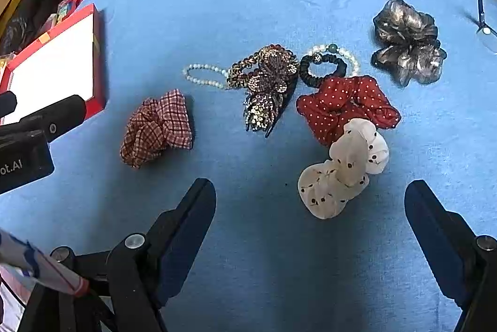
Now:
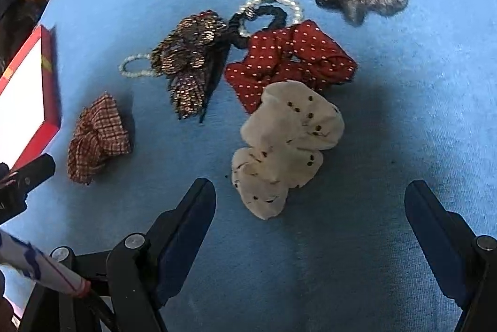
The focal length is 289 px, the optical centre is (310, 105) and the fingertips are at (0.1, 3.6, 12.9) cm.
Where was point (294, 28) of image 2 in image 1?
[358, 80]
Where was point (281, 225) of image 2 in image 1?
[329, 228]
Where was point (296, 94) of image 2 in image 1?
[367, 129]
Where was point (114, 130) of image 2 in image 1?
[181, 125]
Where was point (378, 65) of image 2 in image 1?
[413, 120]
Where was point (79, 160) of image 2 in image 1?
[139, 143]
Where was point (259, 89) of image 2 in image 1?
[328, 120]
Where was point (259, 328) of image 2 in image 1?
[296, 314]
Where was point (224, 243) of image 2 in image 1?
[281, 236]
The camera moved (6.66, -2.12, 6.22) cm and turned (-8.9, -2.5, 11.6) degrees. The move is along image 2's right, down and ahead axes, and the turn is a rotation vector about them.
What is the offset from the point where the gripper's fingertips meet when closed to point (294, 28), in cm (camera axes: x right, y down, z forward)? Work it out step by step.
Same point in image 1: (358, 80)
Lens distortion: small
With the camera's turn undone = (358, 80) rotated by (8.9, 2.5, -11.6) degrees = (362, 23)
Parallax in x = 362 - 294 = 68 px
Pixels from centre = 362 - 310 = 52 px
Depth = (focal length * move right - pixels from centre * move ahead) / parallax = (289 * 6.66 - 52 * 6.22) / 68 = (1924.74 - 323.44) / 68 = 1601.3 / 68 = 23.5 cm
Right of the camera = (x - centre x) * depth / focal length = (294 - 310) * 23.5 / 289 = -1.3 cm
Down from the camera = (y - centre y) * depth / focal length = (28 - 105) * 23.5 / 289 = -6.3 cm
From the fingertips = (right, down, depth) - fingertips = (-1.3, -6.3, 23.5) - (0.1, 3.6, 12.9) = (-1.4, -9.9, 10.6) cm
Between the fingers? no
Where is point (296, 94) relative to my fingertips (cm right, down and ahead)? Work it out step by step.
Same point in image 1: (367, 129)
Lens distortion: small
With the camera's turn undone = (367, 129) rotated by (8.9, 2.5, -11.6) degrees = (379, 71)
Parallax in x = 379 - 296 = 83 px
Pixels from centre = 379 - 310 = 69 px
Depth = (focal length * move right - pixels from centre * move ahead) / parallax = (289 * 6.66 - 69 * 6.22) / 83 = (1924.74 - 429.18) / 83 = 1495.56 / 83 = 18.0 cm
Right of the camera = (x - centre x) * depth / focal length = (296 - 310) * 18.0 / 289 = -0.9 cm
Down from the camera = (y - centre y) * depth / focal length = (94 - 105) * 18.0 / 289 = -0.7 cm
From the fingertips = (right, down, depth) - fingertips = (-0.9, -0.7, 18.0) - (0.1, 3.6, 12.9) = (-1.0, -4.3, 5.1) cm
Between the fingers? no
